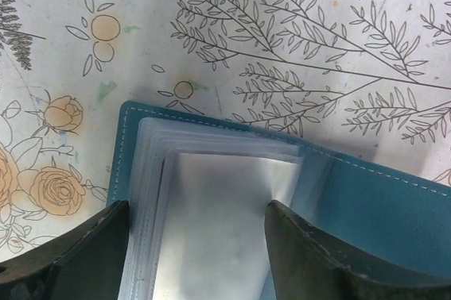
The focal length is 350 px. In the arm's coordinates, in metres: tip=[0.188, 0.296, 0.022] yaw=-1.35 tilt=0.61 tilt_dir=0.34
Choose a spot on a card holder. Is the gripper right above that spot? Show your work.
Card holder: at (427, 226)
Going straight down, the gripper lands at: (196, 208)
Gap right in the picture ≈ 0.083 m
Gap up in the picture ≈ 0.004 m
Picture right, in the arm's axes = (cos(yaw), sin(yaw)) = (cos(-1.35), sin(-1.35)) = (0.219, -0.976)
Picture up, in the arm's axes = (-sin(yaw), cos(yaw)) = (0.976, 0.219)
Move = gap right × picture right + gap up × picture up = 0.083 × (0.219, -0.976) + 0.004 × (0.976, 0.219) = (0.022, -0.080) m
Target = tip + move = (0.188, 0.296) + (0.022, -0.080) = (0.210, 0.216) m
Length of the move = √(0.022² + (-0.080)²) = 0.083 m
Lined up (within 0.02 m)? 0.083 ≥ 0.02, so no
